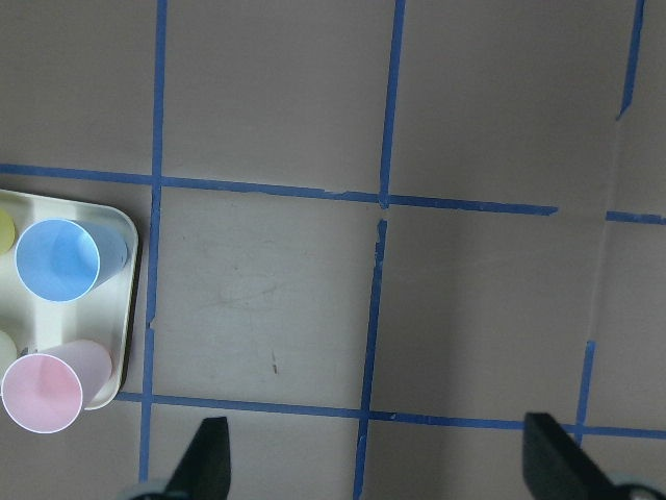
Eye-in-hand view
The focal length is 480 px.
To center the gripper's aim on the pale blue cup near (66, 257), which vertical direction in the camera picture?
Up
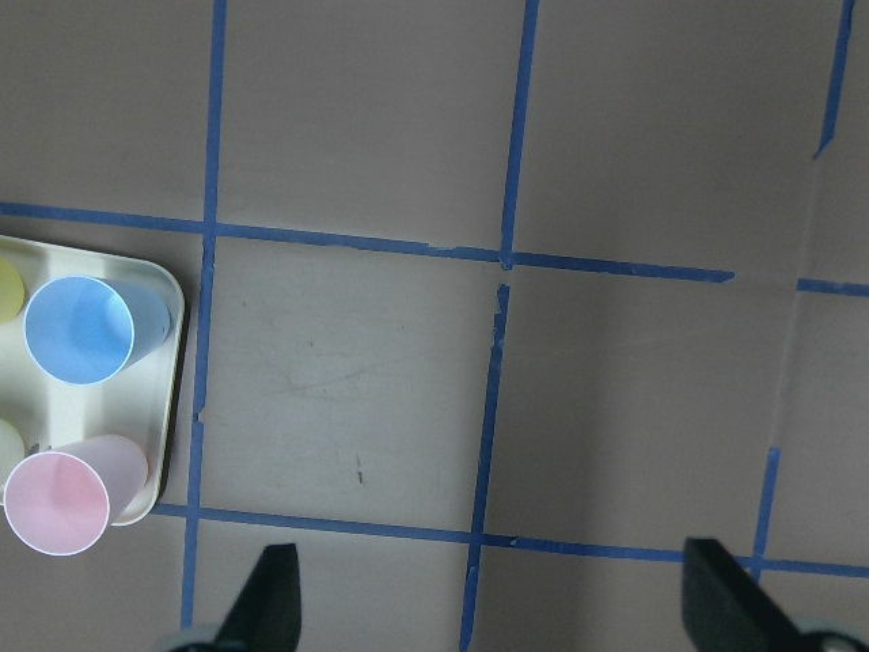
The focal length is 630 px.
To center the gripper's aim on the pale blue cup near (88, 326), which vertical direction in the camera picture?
Up
